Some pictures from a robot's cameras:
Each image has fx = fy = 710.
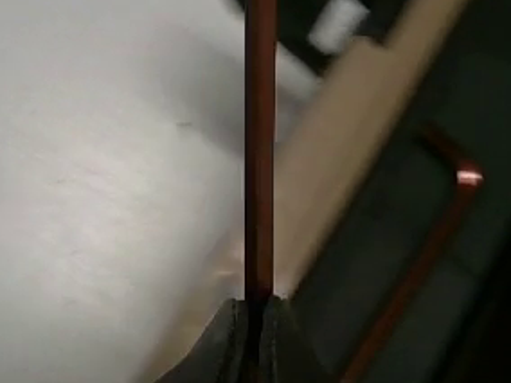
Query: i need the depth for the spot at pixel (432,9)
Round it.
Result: about 0.26 metres
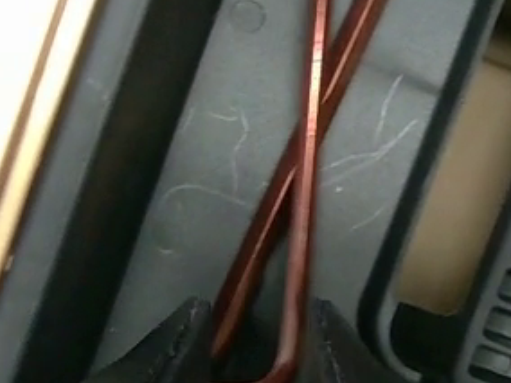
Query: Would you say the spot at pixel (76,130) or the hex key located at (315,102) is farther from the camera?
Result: the hex key located at (315,102)
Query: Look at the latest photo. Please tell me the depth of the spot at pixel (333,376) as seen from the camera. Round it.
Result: about 0.10 metres
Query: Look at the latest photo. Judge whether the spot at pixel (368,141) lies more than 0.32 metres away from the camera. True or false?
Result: false
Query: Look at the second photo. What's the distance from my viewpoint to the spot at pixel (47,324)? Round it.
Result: about 0.14 metres
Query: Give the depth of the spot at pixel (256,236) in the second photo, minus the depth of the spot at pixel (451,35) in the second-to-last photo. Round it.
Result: -0.09 metres
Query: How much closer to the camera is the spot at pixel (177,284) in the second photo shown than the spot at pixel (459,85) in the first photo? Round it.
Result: 0.13 metres
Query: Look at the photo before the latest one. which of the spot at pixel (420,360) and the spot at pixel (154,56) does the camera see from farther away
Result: the spot at pixel (154,56)
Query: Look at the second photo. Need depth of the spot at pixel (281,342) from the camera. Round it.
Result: about 0.18 metres
